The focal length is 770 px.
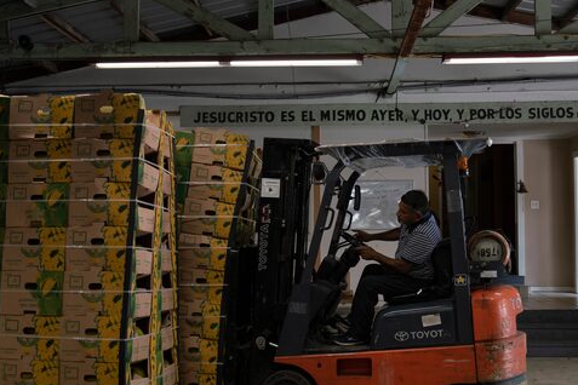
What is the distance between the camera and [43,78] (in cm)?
1305

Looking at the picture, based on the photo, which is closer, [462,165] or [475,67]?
[462,165]

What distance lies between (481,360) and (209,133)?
3.33m

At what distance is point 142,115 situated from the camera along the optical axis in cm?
577

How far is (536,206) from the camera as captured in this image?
15.4 meters

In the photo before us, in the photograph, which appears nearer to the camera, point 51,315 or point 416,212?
point 51,315

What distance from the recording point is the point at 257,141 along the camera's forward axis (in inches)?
545

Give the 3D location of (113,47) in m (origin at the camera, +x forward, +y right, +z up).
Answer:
(8.79, -2.02, 1.66)

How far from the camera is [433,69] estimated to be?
521 inches

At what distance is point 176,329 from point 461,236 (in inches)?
106

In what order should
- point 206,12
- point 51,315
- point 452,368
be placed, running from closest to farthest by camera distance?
1. point 51,315
2. point 452,368
3. point 206,12

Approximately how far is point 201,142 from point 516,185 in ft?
31.3

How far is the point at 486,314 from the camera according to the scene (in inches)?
265

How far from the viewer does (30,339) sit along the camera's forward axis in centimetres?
562

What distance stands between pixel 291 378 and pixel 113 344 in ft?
7.19

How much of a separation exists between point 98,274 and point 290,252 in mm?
2520

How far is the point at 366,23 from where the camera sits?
875 cm

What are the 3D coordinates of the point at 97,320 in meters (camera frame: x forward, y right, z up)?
(5.56, -1.40, -0.94)

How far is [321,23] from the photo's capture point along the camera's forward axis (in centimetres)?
1320

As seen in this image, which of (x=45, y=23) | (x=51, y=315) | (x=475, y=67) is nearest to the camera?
(x=51, y=315)

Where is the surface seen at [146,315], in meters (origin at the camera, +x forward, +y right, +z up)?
(5.88, -1.11, -0.95)

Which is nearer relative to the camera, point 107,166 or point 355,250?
point 107,166

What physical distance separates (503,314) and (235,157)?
2.88 meters
